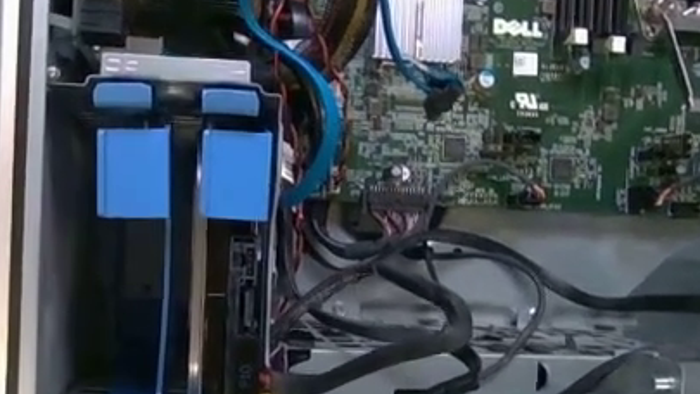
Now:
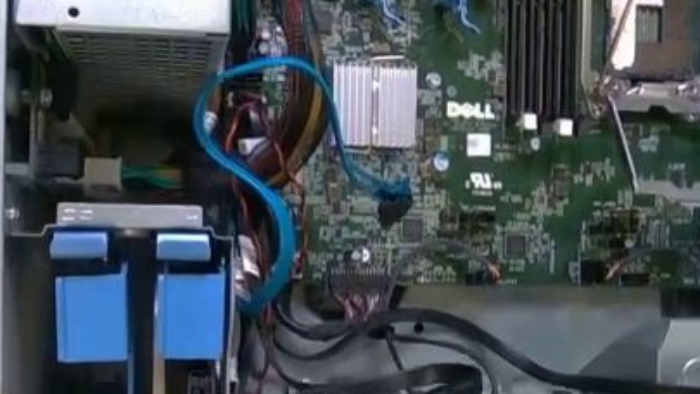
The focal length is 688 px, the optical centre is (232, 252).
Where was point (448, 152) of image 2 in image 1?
[493, 70]
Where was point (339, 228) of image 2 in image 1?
[379, 145]
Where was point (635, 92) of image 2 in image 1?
[691, 12]
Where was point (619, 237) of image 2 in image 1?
[670, 164]
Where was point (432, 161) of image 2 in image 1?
[477, 79]
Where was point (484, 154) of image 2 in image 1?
[531, 74]
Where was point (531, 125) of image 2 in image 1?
[582, 40]
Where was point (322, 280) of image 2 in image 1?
[360, 197]
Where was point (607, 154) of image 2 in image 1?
[660, 78]
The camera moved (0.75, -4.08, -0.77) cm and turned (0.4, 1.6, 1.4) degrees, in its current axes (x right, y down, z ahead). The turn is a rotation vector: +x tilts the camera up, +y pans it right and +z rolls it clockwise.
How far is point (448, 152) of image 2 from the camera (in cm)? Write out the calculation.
Same point in image 1: (493, 70)
Lens distortion: small
Without the rotation = (493, 70) rotated by (-0.4, -1.6, -1.4) degrees = (466, 71)
Parallax in y = 71 - 152 = -81 px
Pixels from centre = 71 - 252 = -181 px
Depth = (focal length * move down - pixels from centre * move ahead) / parallax = (688 * (-4.08) - (-181) * (-0.77)) / (-81) = (-2807.04 - 139.37) / (-81) = -2946.41 / (-81) = 36.4 cm
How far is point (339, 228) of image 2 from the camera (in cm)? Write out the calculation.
Same point in image 1: (379, 145)
Lens distortion: small
Without the rotation = (379, 145) rotated by (-0.4, -1.6, -1.4) degrees = (356, 147)
Parallax in y = 147 - 228 = -81 px
Pixels from centre = 147 - 252 = -105 px
Depth = (focal length * move down - pixels from centre * move ahead) / parallax = (688 * (-4.08) - (-105) * (-0.77)) / (-81) = (-2807.04 - 80.85) / (-81) = -2887.89 / (-81) = 35.7 cm
